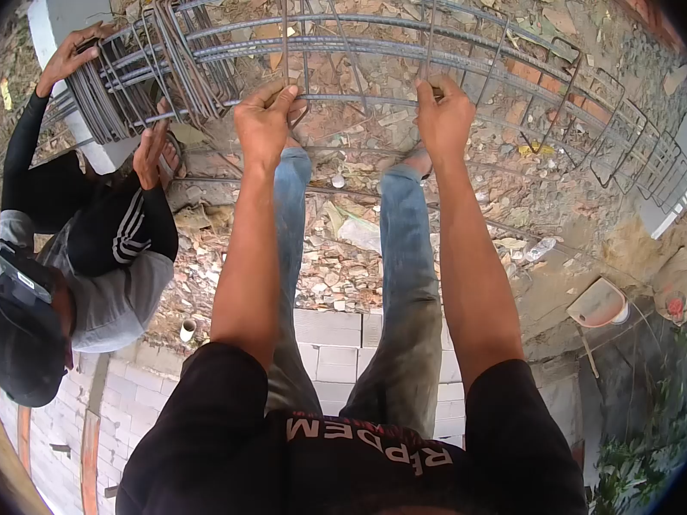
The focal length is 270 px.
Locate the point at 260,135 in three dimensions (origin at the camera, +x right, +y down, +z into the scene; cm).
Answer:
(-10.2, -15.2, 29.2)

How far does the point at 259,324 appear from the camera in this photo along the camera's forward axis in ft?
1.00

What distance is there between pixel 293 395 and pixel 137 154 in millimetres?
549

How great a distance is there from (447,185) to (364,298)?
3.486 feet

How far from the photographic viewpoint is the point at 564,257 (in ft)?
3.17

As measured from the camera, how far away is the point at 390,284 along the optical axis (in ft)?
1.83

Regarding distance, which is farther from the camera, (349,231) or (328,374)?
(328,374)

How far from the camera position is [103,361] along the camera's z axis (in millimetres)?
1872

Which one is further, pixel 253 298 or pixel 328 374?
pixel 328 374

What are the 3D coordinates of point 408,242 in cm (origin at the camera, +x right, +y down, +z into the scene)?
(14.8, -3.4, 58.5)

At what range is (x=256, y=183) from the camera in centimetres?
30.2

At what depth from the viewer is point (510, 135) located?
59.5 centimetres

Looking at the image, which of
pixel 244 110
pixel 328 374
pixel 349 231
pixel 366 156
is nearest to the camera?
pixel 244 110

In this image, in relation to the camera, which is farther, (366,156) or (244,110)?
(366,156)

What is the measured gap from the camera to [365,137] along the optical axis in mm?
661

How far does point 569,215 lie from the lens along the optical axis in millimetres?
787

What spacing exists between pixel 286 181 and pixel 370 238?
18.63 inches

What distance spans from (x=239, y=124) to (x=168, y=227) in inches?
17.72

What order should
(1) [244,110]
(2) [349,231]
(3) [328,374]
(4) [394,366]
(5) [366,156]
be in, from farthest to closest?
(3) [328,374] > (2) [349,231] > (5) [366,156] > (4) [394,366] > (1) [244,110]

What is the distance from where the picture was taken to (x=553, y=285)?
112.9 centimetres

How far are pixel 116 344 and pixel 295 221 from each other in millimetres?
487

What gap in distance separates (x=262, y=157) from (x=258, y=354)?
24.4cm

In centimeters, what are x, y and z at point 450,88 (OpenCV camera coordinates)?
(14.7, -22.9, 28.4)
